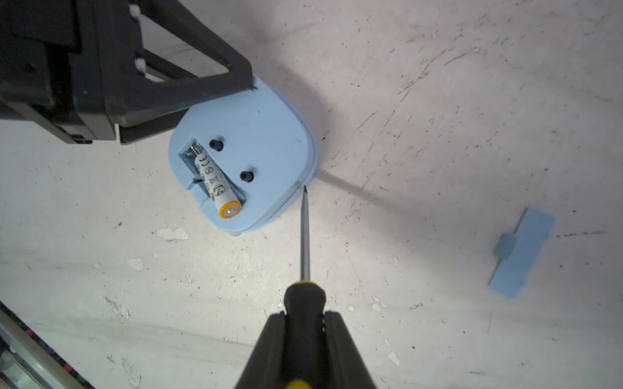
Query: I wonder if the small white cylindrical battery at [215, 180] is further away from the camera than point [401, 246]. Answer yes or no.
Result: No.
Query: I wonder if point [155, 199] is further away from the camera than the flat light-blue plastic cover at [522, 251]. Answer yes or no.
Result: Yes.
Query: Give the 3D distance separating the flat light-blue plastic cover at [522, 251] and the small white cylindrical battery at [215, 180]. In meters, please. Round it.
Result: 0.21
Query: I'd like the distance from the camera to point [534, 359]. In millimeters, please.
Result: 159
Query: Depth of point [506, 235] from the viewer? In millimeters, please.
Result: 160
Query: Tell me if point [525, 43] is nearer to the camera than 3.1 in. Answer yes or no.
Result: No.
